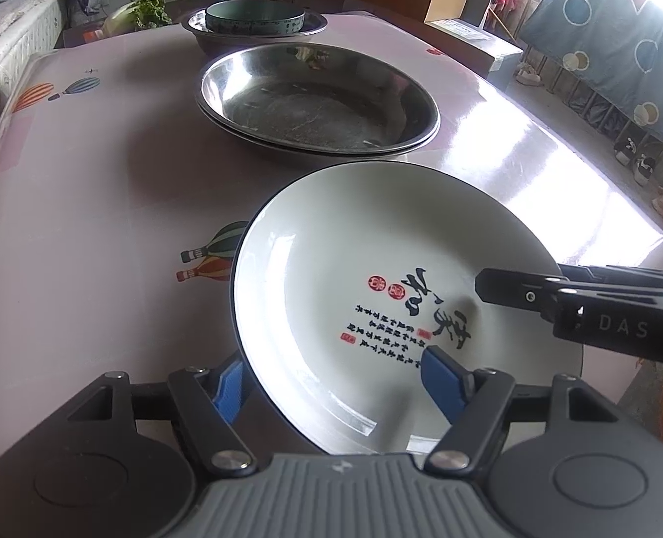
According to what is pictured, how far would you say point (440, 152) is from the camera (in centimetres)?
30.5

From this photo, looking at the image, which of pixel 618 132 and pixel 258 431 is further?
pixel 618 132

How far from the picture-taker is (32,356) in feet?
0.467

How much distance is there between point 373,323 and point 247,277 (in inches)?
2.56

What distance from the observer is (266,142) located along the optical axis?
0.213 meters

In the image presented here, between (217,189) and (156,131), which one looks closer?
(217,189)

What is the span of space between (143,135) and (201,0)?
0.734m

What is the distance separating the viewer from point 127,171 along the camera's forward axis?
231 mm

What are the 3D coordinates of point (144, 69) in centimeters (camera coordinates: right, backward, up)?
(-21.1, -33.2, 22.3)

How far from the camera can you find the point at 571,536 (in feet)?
0.114

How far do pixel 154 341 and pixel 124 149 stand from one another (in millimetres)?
168

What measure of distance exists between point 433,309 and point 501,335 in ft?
0.132

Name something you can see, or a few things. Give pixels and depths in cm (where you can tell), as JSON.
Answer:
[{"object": "teal bowl", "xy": [253, 17]}, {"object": "leafy vegetable", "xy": [149, 11], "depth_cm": 46.0}, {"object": "white plate", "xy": [367, 246], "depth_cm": 20.2}, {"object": "pink patterned table", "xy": [90, 176], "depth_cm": 22.2}]

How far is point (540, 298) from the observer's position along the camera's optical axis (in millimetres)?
150

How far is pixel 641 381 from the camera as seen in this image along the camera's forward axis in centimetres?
20.1

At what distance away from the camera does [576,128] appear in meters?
1.751

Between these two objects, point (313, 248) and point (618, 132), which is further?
point (618, 132)

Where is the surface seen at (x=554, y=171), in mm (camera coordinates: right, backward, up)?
(238, -335, 105)
